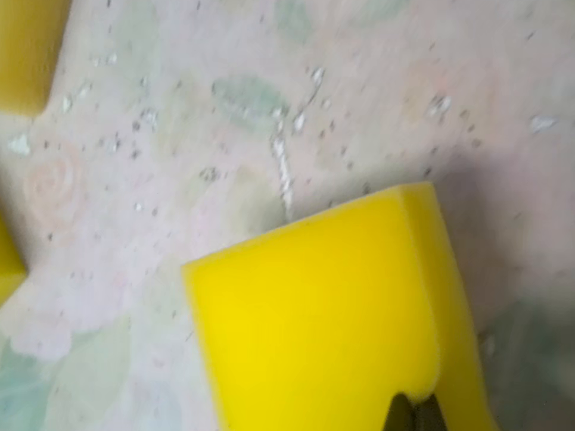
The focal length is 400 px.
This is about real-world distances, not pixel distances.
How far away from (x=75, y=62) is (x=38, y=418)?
0.140 meters

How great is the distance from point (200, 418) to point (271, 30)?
0.133 metres

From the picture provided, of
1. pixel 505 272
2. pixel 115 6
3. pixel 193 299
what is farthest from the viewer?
pixel 115 6

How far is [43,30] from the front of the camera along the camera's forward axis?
20.4 centimetres

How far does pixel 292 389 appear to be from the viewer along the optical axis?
107mm

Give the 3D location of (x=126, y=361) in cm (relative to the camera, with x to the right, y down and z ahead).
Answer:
(-5.7, 5.1, 18.4)

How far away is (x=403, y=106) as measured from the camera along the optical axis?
12.4cm

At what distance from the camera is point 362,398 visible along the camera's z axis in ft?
0.312

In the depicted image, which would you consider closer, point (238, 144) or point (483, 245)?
point (483, 245)

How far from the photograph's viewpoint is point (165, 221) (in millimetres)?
177

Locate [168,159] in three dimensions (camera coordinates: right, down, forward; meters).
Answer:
(-0.043, -0.021, 0.178)

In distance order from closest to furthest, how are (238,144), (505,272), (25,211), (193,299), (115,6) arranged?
(505,272), (193,299), (238,144), (115,6), (25,211)

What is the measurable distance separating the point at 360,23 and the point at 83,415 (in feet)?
0.584

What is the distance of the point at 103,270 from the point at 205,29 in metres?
0.099

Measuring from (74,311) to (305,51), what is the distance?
5.43 inches

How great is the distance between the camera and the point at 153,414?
0.175 metres

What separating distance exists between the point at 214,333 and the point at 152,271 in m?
0.065

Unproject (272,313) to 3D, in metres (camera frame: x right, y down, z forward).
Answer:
(-0.002, 0.023, 0.111)

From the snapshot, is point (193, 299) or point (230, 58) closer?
point (193, 299)

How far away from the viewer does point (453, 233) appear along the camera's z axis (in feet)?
0.375

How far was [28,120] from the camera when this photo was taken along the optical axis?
222mm

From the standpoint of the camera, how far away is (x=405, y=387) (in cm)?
8.9

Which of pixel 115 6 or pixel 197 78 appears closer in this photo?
pixel 197 78
